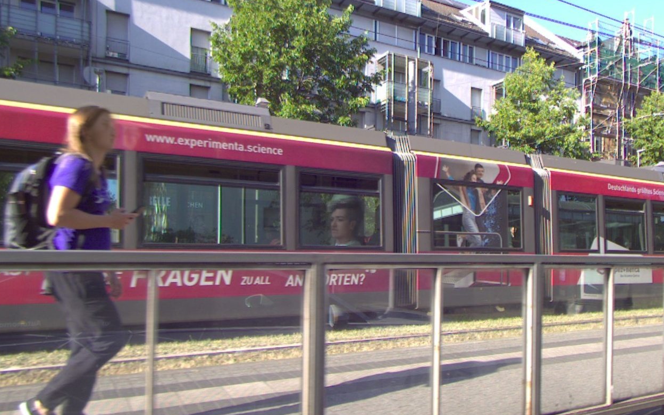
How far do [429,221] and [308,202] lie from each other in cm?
245

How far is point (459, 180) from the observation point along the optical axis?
975cm

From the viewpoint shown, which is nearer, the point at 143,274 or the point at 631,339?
the point at 143,274

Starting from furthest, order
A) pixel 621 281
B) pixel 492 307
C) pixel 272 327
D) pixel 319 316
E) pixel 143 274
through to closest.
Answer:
pixel 621 281
pixel 492 307
pixel 319 316
pixel 272 327
pixel 143 274

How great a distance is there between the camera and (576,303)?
37.6ft

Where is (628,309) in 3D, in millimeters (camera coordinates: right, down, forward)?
(6314, 2078, 10695)

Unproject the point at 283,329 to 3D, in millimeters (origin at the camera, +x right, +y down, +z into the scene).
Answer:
(-750, 1804, 8036)

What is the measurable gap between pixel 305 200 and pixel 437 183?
8.79 feet

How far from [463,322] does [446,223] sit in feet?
6.04

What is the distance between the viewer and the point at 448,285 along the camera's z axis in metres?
9.44

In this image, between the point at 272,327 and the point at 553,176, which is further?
the point at 553,176

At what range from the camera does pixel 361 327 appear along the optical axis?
27.7 ft

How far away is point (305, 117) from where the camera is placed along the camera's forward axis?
8682 mm

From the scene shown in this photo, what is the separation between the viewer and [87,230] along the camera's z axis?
8.51ft

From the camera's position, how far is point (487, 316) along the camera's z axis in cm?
948

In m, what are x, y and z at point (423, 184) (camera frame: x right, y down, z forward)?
(1.65, -0.40, 9.40)

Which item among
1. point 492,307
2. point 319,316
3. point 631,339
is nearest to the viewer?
point 631,339

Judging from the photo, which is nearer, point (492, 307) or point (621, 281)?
point (492, 307)

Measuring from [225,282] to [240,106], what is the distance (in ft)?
8.56

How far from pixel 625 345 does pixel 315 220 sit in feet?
15.8

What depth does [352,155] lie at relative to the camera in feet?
28.7

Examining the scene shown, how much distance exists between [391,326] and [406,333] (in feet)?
2.43

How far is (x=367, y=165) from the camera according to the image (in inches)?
349
